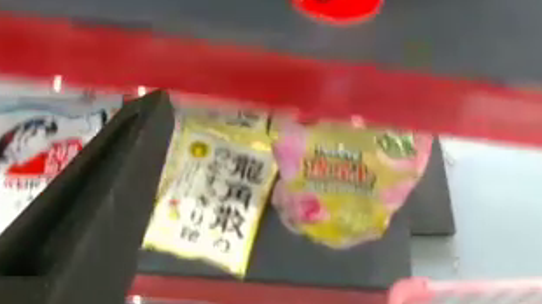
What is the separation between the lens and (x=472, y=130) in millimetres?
348

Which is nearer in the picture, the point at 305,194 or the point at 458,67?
the point at 458,67

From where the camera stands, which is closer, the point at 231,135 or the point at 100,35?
the point at 100,35

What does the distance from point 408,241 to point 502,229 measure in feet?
2.424

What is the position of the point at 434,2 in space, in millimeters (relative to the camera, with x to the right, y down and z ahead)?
(104, -95, 358)

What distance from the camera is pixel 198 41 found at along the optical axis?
32.5 cm

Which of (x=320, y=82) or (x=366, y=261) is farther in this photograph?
(x=366, y=261)

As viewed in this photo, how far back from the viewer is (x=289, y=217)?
0.686m

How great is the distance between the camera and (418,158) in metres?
0.570

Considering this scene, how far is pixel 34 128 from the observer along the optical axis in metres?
0.710

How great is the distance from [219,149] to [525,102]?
1.482 ft

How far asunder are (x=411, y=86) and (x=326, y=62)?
5.3 centimetres

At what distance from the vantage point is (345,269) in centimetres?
68.2

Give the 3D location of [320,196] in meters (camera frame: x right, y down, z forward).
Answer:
(0.055, 0.051, 0.639)

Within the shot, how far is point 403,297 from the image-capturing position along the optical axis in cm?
45.9

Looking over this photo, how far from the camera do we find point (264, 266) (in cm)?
68.3

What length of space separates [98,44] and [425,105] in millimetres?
188
